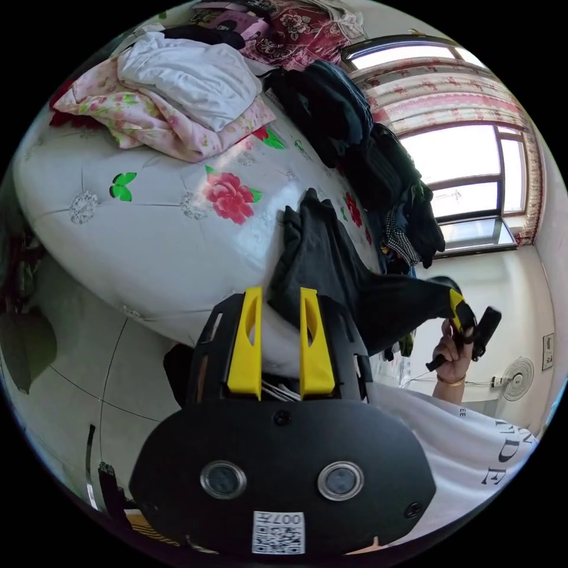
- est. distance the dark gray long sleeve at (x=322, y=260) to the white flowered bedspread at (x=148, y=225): 0.276 meters
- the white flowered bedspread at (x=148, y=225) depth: 0.121 meters
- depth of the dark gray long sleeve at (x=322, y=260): 0.308 meters
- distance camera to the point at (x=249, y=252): 0.211 meters
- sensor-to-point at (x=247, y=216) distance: 0.215 meters
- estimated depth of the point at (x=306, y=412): 0.047 meters
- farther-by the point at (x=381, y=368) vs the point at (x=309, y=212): 0.384 meters
